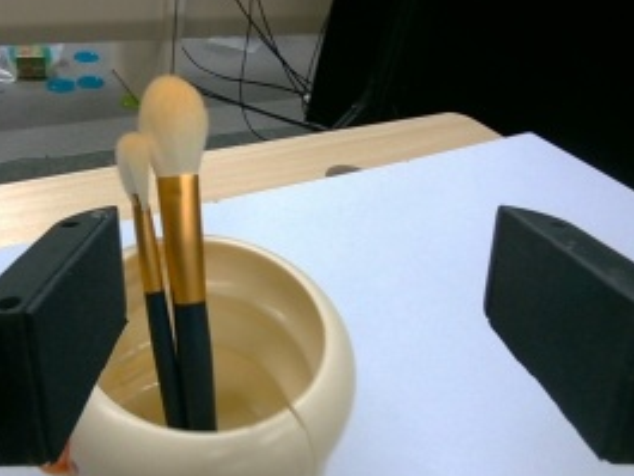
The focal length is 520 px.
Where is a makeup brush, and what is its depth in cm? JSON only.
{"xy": [171, 108], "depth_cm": 17.9}
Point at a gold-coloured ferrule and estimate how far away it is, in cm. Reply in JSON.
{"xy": [175, 187], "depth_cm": 18.1}
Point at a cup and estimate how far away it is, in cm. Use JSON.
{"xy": [281, 338], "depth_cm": 20.7}
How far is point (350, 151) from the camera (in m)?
0.522
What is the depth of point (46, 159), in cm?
156.8
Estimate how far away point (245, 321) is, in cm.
21.5
